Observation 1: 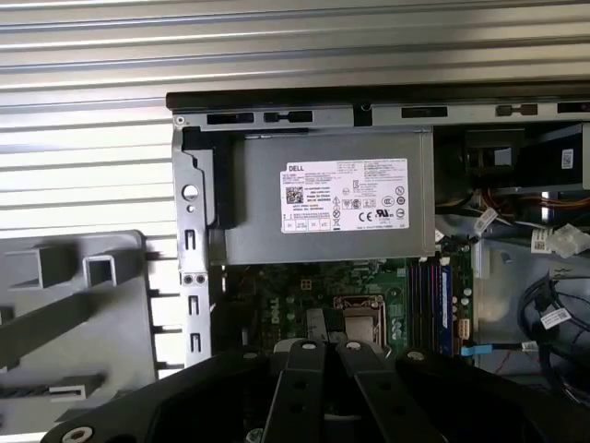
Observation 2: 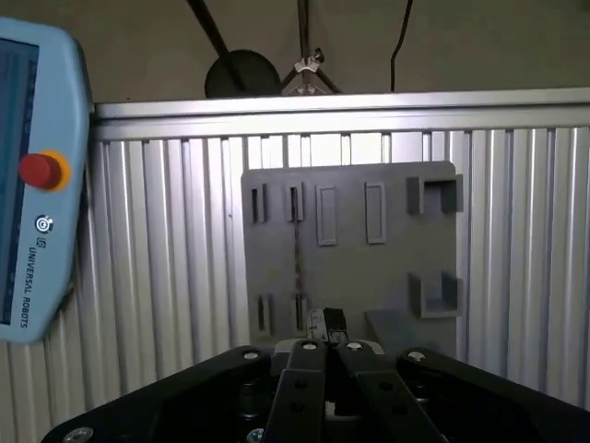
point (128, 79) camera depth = 111.4 cm
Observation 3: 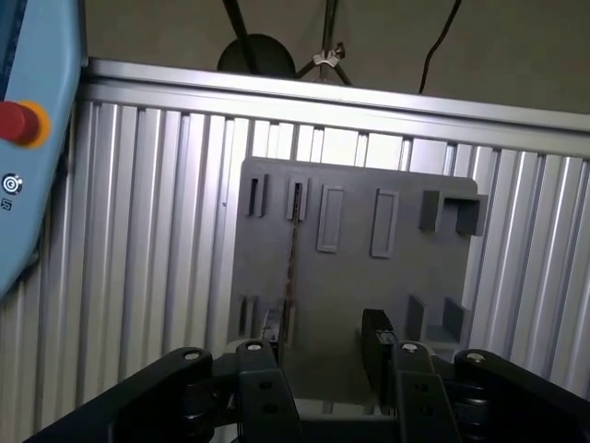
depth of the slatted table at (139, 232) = 33.2 cm
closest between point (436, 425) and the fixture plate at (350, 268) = point (436, 425)
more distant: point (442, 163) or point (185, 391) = point (442, 163)
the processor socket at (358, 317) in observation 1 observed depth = 36.8 cm
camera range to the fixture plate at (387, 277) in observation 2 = 35.7 cm
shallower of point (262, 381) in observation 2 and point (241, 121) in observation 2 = point (262, 381) in observation 2
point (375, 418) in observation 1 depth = 8.0 cm
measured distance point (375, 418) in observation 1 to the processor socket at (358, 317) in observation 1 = 29.6 cm
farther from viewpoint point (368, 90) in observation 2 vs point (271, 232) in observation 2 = point (368, 90) in observation 2
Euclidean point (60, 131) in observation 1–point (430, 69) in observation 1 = 38.3 cm
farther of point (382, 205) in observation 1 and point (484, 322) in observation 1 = point (484, 322) in observation 1
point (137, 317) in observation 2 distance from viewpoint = 37.5 cm
